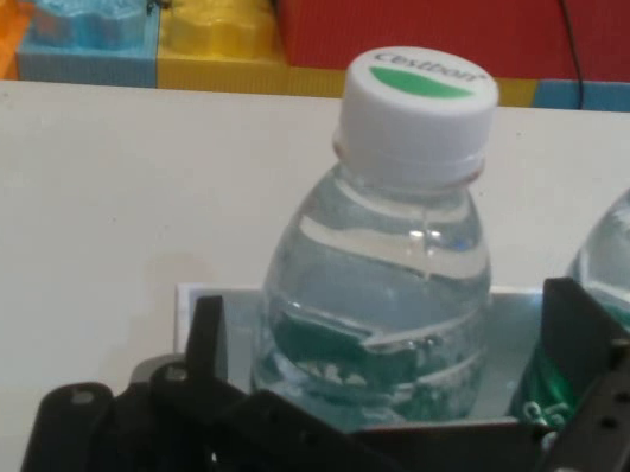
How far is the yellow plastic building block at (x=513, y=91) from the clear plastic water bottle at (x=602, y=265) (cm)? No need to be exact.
71 cm

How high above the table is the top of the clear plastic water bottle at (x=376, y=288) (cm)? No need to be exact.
19 cm

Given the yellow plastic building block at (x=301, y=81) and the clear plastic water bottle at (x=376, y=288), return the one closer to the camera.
the clear plastic water bottle

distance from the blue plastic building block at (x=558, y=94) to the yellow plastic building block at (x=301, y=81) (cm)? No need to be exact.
31 cm

